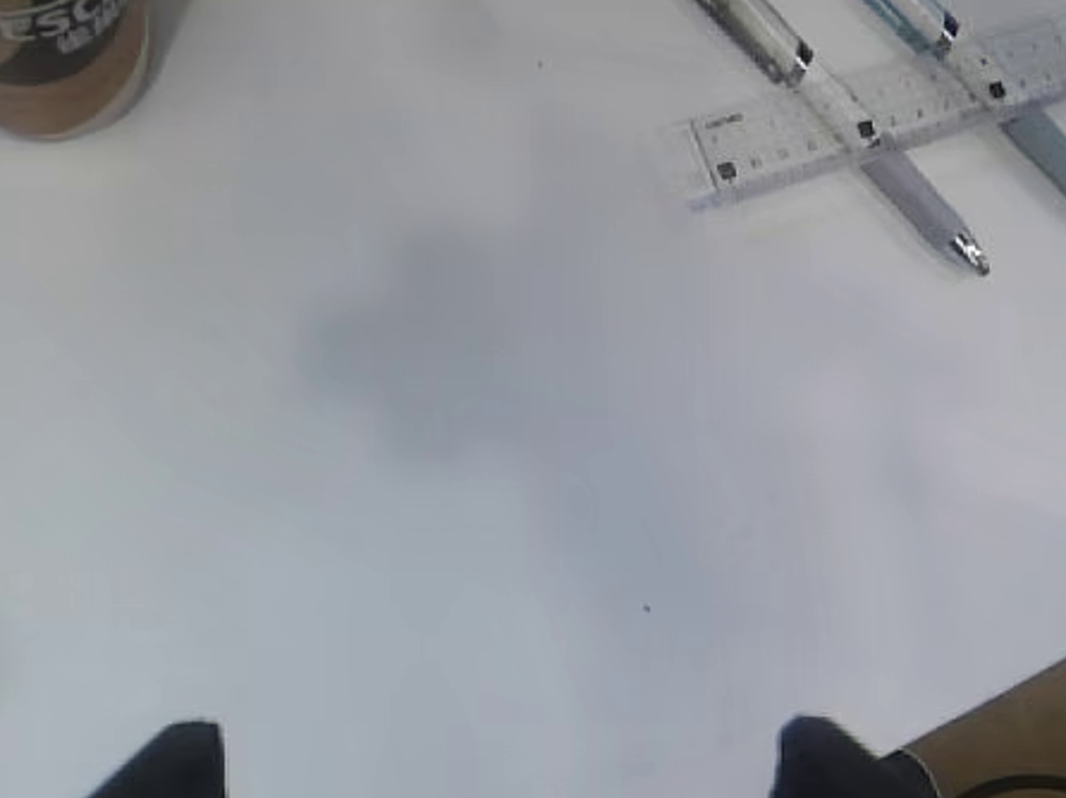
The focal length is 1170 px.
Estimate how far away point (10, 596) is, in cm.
31.4
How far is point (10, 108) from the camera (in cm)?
31.5
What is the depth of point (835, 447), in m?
0.366
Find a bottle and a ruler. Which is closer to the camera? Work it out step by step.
Bottle: at (39, 41), depth ≈ 28.5 cm
Ruler: at (777, 139), depth ≈ 37.4 cm
Depths: 28.5 < 37.4
Closer to the camera: bottle
